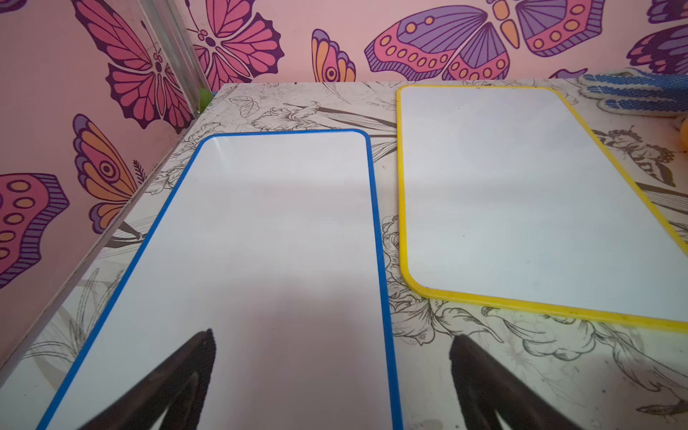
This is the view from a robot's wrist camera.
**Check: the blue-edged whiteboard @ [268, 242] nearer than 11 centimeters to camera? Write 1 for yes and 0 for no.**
0

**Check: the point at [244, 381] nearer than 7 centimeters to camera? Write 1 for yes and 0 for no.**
0

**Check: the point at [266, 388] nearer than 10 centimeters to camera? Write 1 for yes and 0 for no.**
0

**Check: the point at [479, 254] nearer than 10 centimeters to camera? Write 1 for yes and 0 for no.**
0

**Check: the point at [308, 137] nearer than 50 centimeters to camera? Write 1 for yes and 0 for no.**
1

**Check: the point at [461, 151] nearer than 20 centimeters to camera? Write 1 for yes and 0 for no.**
0

